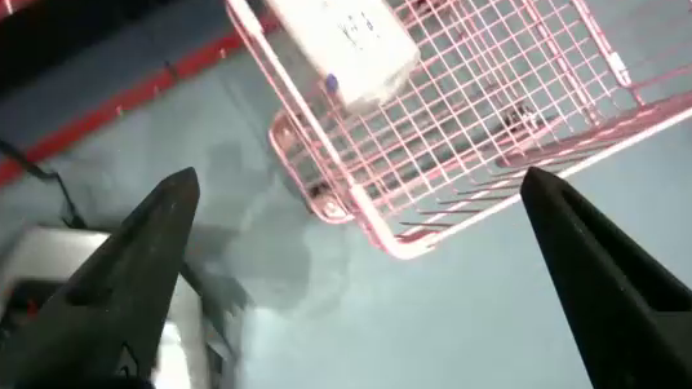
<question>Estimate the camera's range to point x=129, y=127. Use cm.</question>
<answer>101.7 cm.</answer>
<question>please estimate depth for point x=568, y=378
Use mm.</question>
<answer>1195 mm.</answer>
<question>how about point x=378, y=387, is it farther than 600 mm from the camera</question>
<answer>Yes.</answer>
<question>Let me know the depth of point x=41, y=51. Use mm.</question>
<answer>901 mm.</answer>
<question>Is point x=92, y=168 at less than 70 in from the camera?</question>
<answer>Yes.</answer>
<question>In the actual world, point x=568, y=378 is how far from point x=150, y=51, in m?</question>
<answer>1.394 m.</answer>
